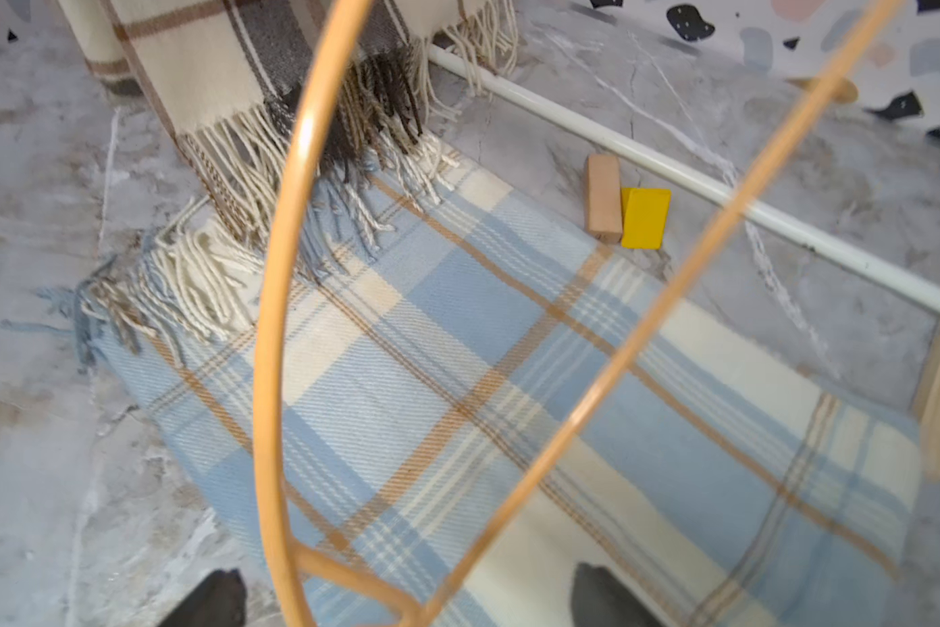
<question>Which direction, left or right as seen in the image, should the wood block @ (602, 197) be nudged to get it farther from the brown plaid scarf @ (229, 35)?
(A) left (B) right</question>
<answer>B</answer>
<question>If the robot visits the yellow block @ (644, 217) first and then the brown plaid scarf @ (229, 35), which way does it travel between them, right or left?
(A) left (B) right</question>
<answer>A</answer>
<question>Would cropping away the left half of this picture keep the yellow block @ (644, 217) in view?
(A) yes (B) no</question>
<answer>A</answer>
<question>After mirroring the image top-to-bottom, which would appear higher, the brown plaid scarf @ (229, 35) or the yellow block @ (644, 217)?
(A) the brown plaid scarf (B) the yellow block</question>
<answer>B</answer>
